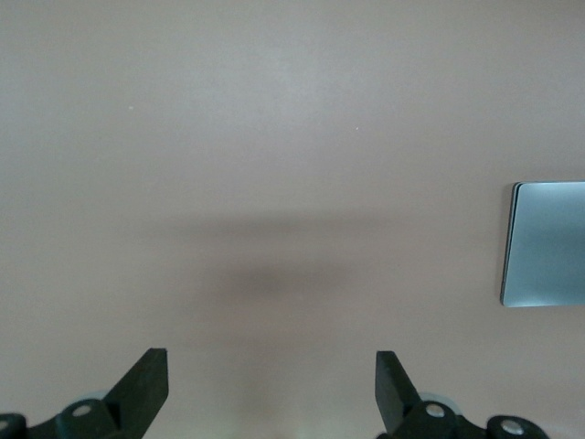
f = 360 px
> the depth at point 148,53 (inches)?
~19.3 inches
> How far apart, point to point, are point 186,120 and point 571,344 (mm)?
~748 millimeters
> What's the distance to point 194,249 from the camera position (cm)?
~55.5 centimeters
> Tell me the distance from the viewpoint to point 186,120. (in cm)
~51.3 centimeters
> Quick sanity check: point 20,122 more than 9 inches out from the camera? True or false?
true
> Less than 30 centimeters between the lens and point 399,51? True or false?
false
